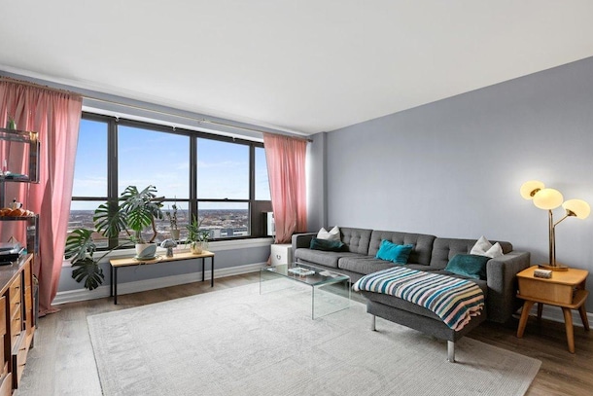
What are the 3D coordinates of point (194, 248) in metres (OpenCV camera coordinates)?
(-1.44, 0.72, 4.16)

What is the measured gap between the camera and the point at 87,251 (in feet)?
11.6

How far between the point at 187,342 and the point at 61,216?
2.09 meters

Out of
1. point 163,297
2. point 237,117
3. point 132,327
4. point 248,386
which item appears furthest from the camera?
point 237,117

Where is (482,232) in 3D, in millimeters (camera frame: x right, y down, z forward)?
(2207, 405, 3508)

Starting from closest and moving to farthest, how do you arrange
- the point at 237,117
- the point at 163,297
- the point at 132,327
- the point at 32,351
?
the point at 32,351, the point at 132,327, the point at 163,297, the point at 237,117

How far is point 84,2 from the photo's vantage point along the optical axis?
2058 millimetres

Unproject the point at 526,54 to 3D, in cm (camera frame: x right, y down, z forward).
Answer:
(213, -132, 276)

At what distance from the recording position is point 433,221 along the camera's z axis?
3.99 meters

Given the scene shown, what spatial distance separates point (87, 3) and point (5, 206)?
6.85 ft

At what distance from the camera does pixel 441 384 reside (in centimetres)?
191

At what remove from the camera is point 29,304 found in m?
2.31

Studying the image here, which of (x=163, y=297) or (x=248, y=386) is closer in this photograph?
(x=248, y=386)

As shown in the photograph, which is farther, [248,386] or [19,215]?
[19,215]

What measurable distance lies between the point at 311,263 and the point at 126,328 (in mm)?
2469

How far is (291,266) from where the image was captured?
3.93 metres

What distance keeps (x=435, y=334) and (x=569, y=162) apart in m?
2.25

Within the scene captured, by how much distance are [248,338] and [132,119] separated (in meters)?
3.24

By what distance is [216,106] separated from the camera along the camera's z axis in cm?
420

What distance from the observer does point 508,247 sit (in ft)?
10.3

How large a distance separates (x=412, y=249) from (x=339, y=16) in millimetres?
2840

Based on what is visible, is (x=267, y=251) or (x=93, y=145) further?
(x=267, y=251)

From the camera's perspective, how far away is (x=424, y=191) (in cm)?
408
